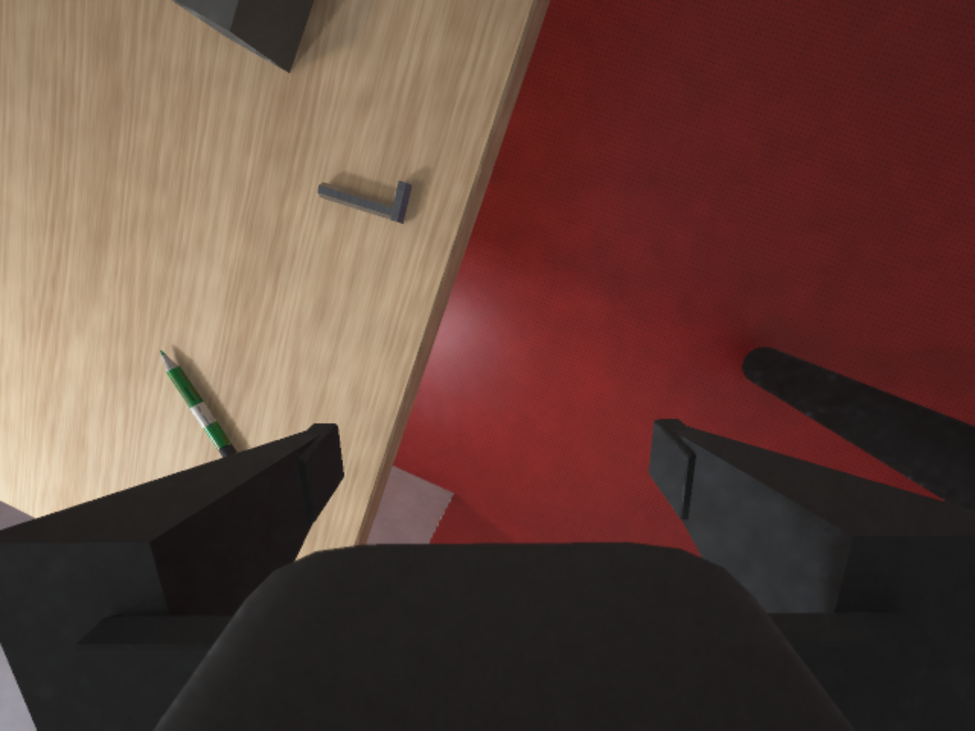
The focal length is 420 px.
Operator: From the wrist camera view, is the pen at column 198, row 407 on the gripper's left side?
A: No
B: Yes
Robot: B
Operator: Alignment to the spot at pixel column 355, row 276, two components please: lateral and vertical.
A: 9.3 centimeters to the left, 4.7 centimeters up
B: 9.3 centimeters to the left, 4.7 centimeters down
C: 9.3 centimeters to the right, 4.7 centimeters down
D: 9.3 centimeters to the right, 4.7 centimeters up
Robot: A
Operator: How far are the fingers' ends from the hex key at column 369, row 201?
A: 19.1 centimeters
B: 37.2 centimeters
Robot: A
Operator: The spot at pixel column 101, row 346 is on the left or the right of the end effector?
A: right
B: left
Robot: B
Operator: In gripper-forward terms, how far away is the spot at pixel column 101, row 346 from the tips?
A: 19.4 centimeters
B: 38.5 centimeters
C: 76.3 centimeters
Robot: A
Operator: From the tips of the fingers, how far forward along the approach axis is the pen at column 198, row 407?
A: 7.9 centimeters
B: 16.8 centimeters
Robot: B
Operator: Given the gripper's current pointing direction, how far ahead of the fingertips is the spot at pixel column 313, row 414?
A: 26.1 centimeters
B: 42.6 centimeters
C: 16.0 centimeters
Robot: C
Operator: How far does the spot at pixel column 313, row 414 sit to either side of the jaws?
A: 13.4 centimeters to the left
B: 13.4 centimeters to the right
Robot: A
